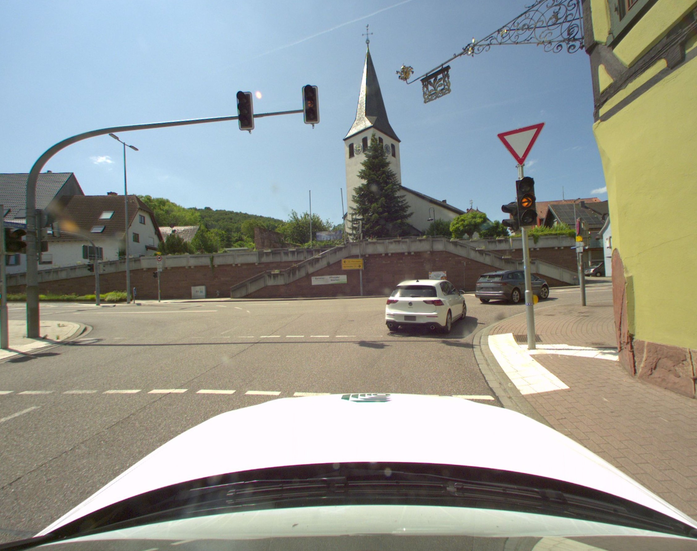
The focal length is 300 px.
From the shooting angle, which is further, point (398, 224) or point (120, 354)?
point (398, 224)

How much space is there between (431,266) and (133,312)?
23.6m

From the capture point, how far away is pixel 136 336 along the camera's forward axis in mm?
8975

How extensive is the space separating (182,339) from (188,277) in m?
28.3

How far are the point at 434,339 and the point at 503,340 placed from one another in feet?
5.09

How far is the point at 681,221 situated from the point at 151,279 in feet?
129

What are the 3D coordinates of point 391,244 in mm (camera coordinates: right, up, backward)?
(4245, 2921, -28888)

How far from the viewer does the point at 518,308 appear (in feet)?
39.4

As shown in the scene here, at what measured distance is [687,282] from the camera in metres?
3.03

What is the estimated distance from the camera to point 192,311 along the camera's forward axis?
1707 centimetres

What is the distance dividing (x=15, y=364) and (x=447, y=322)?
948 centimetres

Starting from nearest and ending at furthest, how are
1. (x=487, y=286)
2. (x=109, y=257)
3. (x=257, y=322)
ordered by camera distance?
(x=257, y=322), (x=487, y=286), (x=109, y=257)

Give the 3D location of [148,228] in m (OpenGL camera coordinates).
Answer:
(-28.45, 6.54, -44.35)

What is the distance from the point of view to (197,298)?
3306 cm

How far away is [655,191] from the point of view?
3.36 metres

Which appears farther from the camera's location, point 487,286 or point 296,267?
point 296,267

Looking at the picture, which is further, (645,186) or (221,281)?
(221,281)

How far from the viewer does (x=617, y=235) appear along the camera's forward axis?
3880 mm

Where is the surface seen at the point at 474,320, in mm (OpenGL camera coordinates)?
(4252, -1506, -9864)

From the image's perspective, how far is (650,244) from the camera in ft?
11.3

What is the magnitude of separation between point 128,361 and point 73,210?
47.5m

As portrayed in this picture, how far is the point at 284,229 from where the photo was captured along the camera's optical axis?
172 feet

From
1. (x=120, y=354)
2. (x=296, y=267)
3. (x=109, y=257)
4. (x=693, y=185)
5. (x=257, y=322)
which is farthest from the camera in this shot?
(x=109, y=257)
